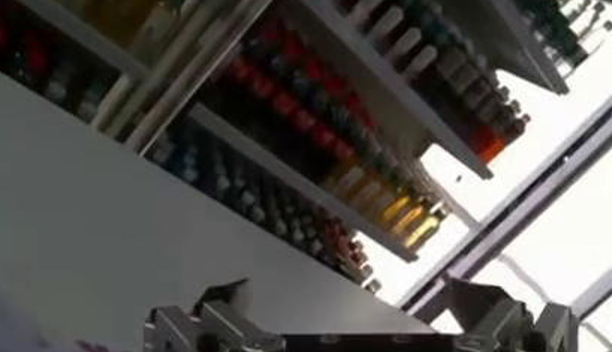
Need depth of pixel (x=41, y=47) from the camera. Answer in meters. Roughly is fine.
=> 1.0
What's the spatial distance between pixel (x=352, y=114) and pixel (x=600, y=280) (meters)? Roughly is fine.
=> 2.9
Where along the depth axis is pixel (x=352, y=114), counting from the camera (meters)? Roughly is fine.
=> 1.3
In this picture, how far from the camera is pixel (x=428, y=102) (meters)? Roughly is fine.
=> 1.3
Estimate the camera's range to pixel (x=600, y=280). Answer in meters. Roughly is fine.
=> 3.3
Range to pixel (x=5, y=222) (meters)? Roughly is fine.
=> 0.3
Along the viewing direction, how far away is pixel (x=98, y=108) (meters)? Roughly is fine.
=> 1.1
How far does the camera sit from pixel (x=406, y=201) (meters)? Roughly is fine.
=> 1.4
